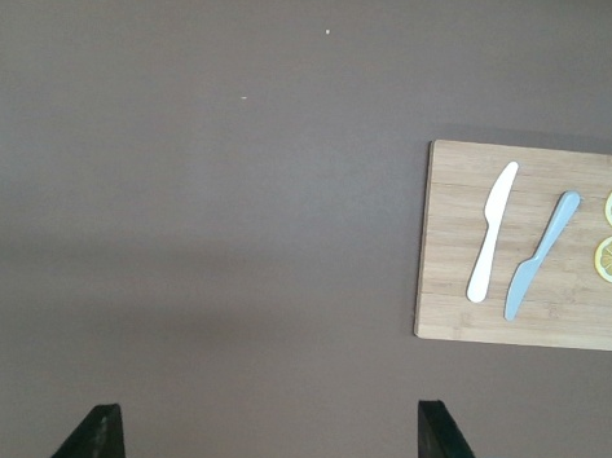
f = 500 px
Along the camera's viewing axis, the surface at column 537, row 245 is 60.3 centimeters out.
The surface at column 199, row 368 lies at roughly 60.2 centimeters from the camera.
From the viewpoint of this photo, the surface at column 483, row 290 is 60.1 centimeters away.
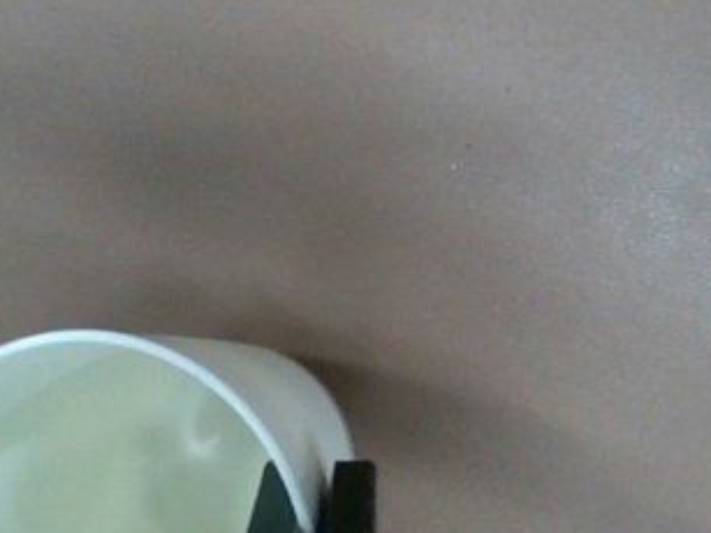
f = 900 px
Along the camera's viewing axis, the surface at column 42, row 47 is 22.7 centimeters out.
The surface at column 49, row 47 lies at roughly 22.7 centimeters from the camera.
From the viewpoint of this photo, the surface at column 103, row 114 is 22.7 centimeters away.
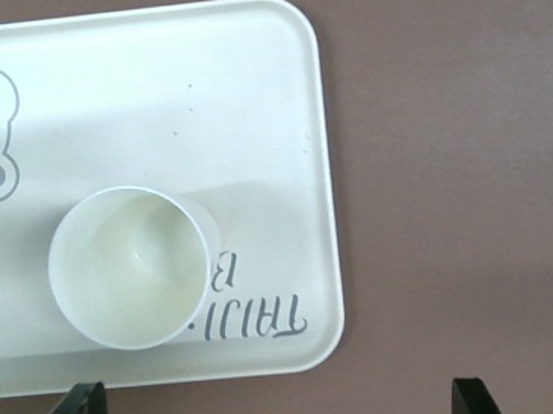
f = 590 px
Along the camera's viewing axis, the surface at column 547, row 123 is 33.5 centimeters out.
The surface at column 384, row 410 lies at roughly 35.8 centimeters from the camera.
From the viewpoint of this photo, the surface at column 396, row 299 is 35.2 centimeters away.
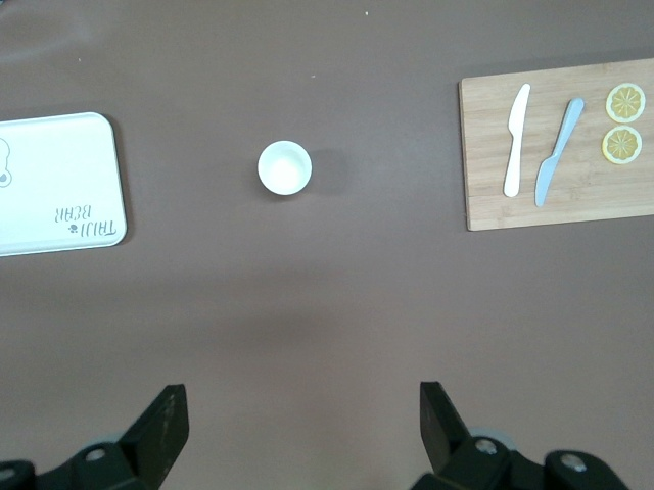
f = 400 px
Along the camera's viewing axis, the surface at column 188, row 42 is 63.1 centimeters out.
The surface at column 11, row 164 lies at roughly 65.9 centimeters from the camera.
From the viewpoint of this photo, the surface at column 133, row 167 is 65.5 centimeters away.
